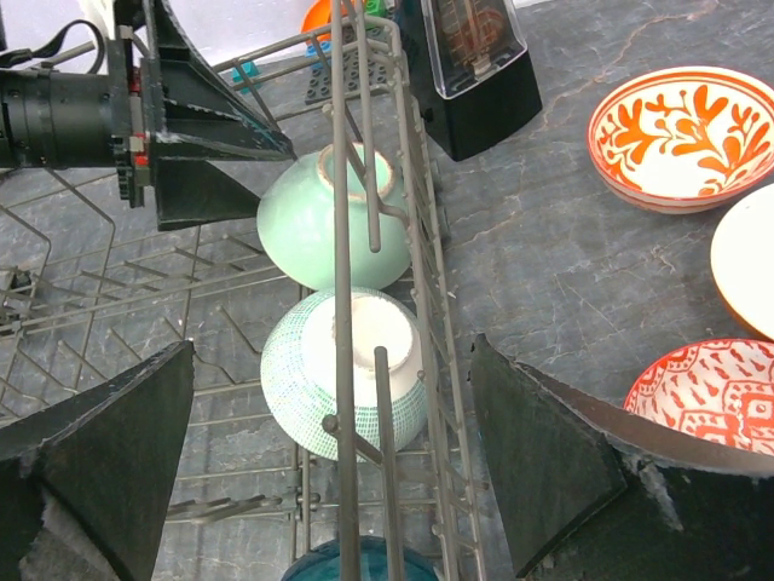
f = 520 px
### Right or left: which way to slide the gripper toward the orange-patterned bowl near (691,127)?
right

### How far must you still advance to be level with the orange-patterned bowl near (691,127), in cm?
approx. 25.0 centimeters

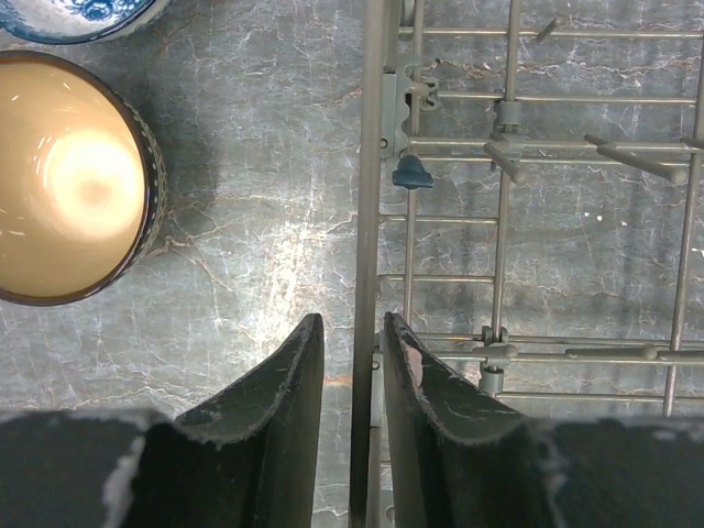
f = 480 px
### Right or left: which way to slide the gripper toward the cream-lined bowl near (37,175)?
left

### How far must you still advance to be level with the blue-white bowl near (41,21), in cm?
approx. 14.9 centimeters

